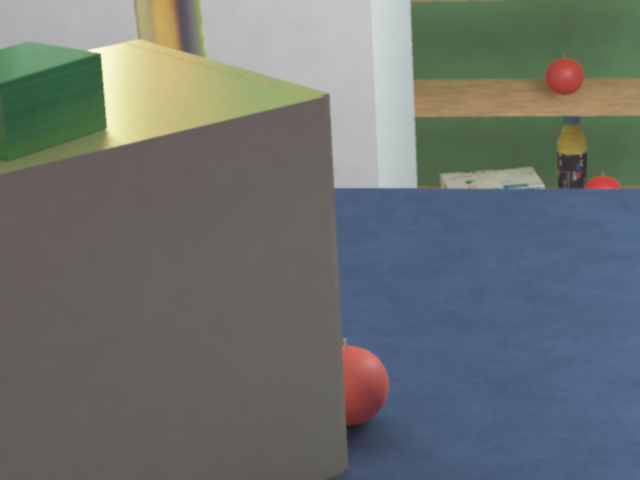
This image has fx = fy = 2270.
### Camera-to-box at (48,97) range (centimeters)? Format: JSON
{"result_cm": 164}

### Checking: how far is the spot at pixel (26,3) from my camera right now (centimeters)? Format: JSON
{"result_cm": 327}

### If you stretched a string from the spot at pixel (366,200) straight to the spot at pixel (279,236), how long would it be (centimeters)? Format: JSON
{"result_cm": 81}

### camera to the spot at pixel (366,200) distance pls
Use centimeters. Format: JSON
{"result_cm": 256}

